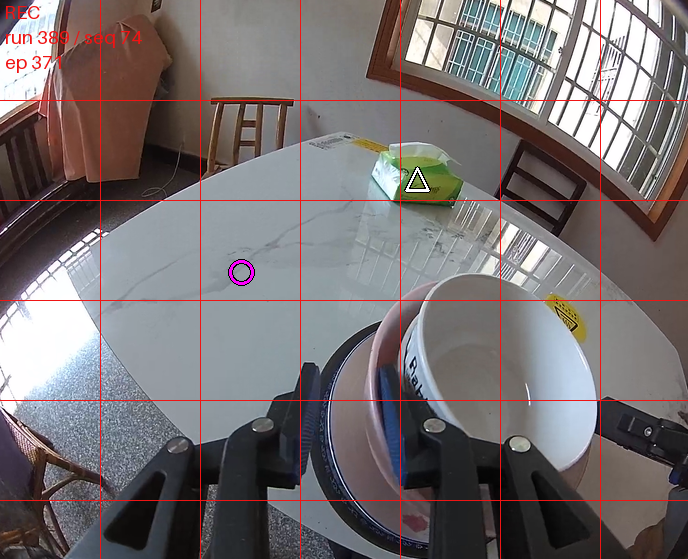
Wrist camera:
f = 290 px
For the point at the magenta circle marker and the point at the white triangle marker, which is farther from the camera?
the point at the white triangle marker
